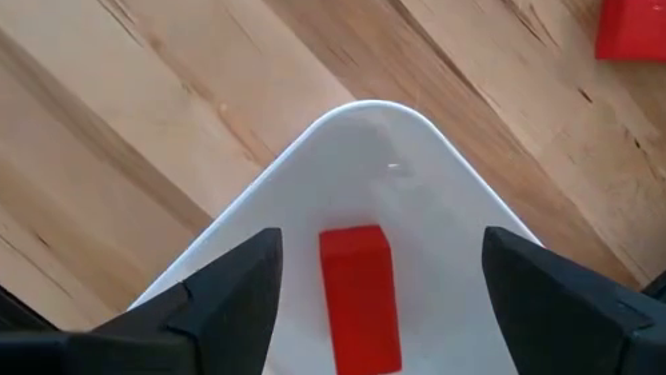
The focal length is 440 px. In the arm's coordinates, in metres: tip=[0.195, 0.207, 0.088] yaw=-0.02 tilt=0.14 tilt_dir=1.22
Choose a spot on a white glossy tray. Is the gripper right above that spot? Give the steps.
White glossy tray: pixel (377, 158)
Spot straight below the gripper: (358, 162)
Gap right in the image ~ 0.009 m
Gap up in the image ~ 0.002 m
Image right, in the arm's axes = (cos(yaw), sin(yaw)) = (cos(-0.02), sin(-0.02)) = (1.000, -0.020)
Image up, in the arm's axes = (-sin(yaw), cos(yaw)) = (0.020, 1.000)
Move = gap right * image right + gap up * image up = 0.009 * (1.000, -0.020) + 0.002 * (0.020, 1.000) = (0.009, 0.002) m
New position = tip + move = (0.195, 0.207) + (0.009, 0.002) = (0.204, 0.209) m
Length of the move = sqrt(0.009**2 + 0.002**2) = 0.009 m
Lined up (within 0.02 m)? 0.009 < 0.02, so yes
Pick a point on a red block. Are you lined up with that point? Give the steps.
Red block: pixel (358, 296)
Spot straight below the gripper: (358, 162)
Gap right in the image ~ -0.003 m
Gap up in the image ~ -0.048 m
Image right, in the arm's axes = (cos(yaw), sin(yaw)) = (cos(-0.02), sin(-0.02)) = (1.000, -0.020)
Image up, in the arm's axes = (-sin(yaw), cos(yaw)) = (0.020, 1.000)
Move = gap right * image right + gap up * image up = -0.003 * (1.000, -0.020) + (-0.048) * (0.020, 1.000) = (-0.004, -0.048) m
New position = tip + move = (0.195, 0.207) + (-0.004, -0.048) = (0.191, 0.159) m
Length of the move = sqrt((-0.004)**2 + (-0.048)**2) = 0.048 m
Lined up (within 0.02 m)? 0.048 >= 0.02, so no
